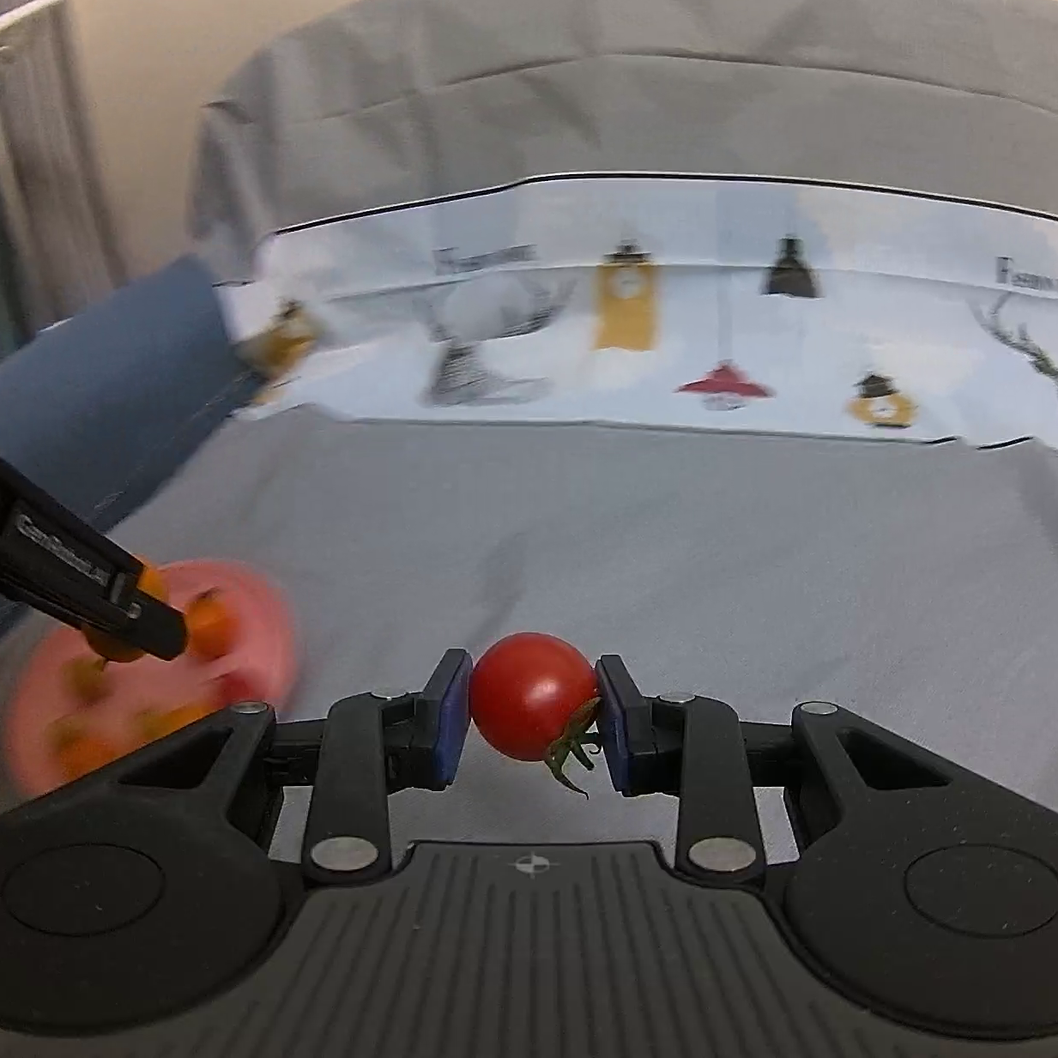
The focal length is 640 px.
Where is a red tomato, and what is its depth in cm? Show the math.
Position in the image: (529, 684)
Edge pixels: (486, 739), (566, 644)
Span in the image = sqrt((566 - 486)**2 + (739 - 644)**2) = 124 px
Physical span ~ 2.7 cm
Depth = focal length * physical span / span in the image = 640 * 2.7 / 124 = 13.9 cm
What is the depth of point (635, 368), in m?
0.569
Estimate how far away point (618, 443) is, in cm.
48.9
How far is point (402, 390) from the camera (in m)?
0.596
